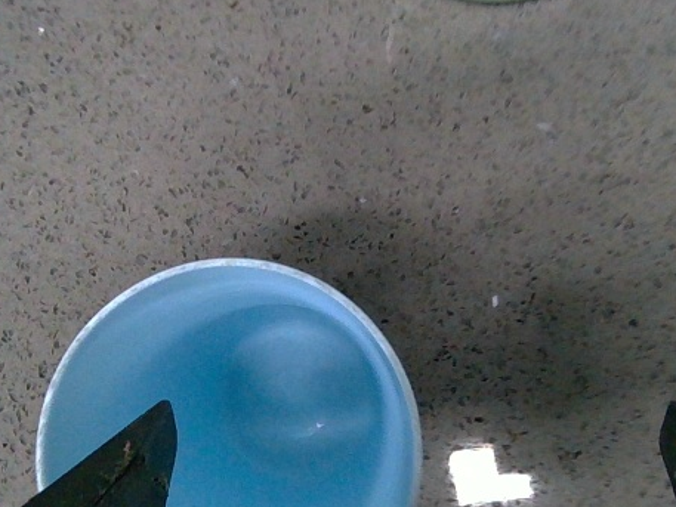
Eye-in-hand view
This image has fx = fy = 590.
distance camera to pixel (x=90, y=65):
20.6 centimeters.
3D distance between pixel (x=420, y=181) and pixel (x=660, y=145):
7.6 centimeters.
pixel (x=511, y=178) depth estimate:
18.7 centimeters.
